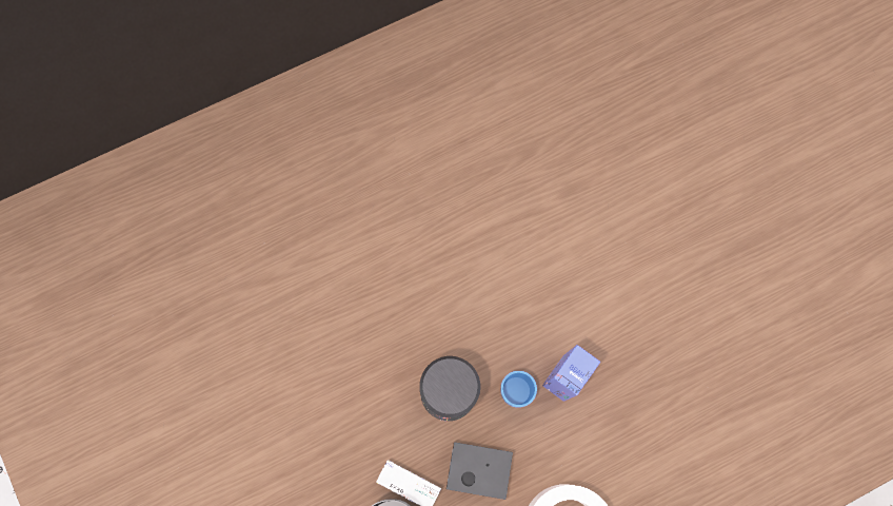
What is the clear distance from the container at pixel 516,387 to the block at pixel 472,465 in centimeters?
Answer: 5.7 cm
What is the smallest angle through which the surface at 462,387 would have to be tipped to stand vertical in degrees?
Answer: 90 degrees
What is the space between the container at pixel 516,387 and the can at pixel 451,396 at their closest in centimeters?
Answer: 3.0 cm
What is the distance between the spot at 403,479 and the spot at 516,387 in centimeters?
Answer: 19.0 cm
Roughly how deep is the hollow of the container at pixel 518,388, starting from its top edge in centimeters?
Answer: 3.5 cm
